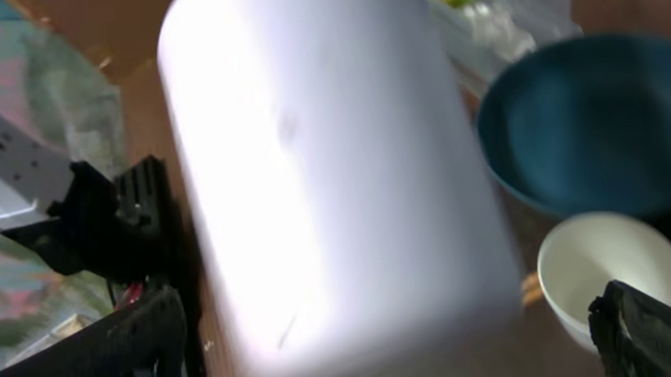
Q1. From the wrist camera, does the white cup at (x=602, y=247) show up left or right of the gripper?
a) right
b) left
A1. a)

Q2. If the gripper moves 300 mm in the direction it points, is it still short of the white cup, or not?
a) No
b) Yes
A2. a)

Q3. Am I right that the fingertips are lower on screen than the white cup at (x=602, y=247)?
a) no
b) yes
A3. b)

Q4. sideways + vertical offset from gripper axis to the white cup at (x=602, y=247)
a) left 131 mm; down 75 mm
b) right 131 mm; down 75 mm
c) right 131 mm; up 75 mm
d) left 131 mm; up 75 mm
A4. b)

